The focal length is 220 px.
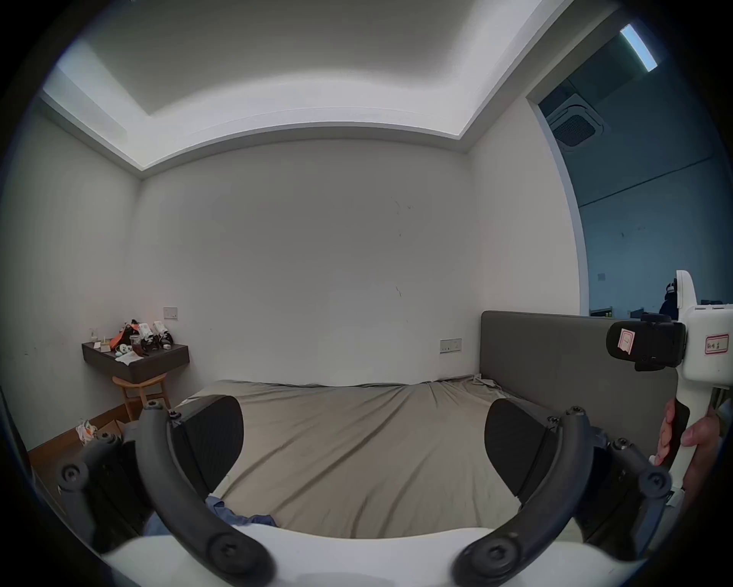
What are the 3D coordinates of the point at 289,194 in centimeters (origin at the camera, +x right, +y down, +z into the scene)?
(-55.6, -71.6, 138.6)

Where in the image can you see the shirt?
(234, 519)

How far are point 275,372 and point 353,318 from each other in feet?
2.171

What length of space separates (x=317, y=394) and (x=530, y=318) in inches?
52.17

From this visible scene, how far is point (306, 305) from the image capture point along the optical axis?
4.546ft

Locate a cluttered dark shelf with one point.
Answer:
(134,357)

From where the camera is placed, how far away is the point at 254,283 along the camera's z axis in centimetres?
135.3

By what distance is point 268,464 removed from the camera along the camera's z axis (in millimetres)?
569

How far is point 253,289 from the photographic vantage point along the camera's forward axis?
1.351 meters

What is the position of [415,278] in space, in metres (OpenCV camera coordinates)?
(0.335, -0.109, 1.455)

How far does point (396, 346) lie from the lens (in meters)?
1.436

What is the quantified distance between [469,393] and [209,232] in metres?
2.132

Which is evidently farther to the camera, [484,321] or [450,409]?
[484,321]

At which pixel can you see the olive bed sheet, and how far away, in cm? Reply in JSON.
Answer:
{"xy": [356, 437], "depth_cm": 80.8}

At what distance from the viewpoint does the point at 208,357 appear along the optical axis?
130.2 centimetres

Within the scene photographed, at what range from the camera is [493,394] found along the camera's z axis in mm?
1095

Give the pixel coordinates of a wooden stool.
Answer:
[139, 391]

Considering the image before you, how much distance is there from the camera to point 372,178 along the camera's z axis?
1.445 meters

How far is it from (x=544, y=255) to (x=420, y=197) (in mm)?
955
